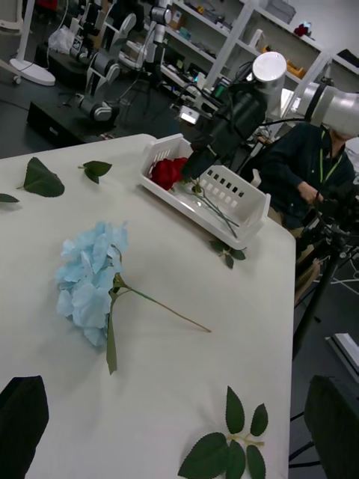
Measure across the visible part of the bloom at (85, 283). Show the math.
Physical span ≈ 14.6 cm
Endpoints: (76, 324), (100, 222)
Span in the image = √((100 − 76)² + (324 − 222)²) = 105 px
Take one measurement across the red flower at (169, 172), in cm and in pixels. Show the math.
Physical span ≈ 8.2 cm
Endpoints: (169, 159), (169, 188)
Span in the image = 188 − 159 = 29 px
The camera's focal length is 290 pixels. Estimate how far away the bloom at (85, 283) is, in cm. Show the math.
Distance from the camera = focal length × physical span / span in the image = 290 × 14.6 / 105 = 40.3 cm
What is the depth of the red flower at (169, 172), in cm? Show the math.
Distance from the camera = focal length × physical span / span in the image = 290 × 8.2 / 29 = 82.0 cm
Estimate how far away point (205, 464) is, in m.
0.352
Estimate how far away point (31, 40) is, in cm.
392.6
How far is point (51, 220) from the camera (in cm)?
55.1
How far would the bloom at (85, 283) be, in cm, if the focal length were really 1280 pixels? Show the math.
Distance from the camera = focal length × physical span / span in the image = 1280 × 14.6 / 105 = 178.0 cm
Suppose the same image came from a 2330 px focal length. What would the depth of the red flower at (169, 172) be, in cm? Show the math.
Distance from the camera = focal length × physical span / span in the image = 2330 × 8.2 / 29 = 658.8 cm
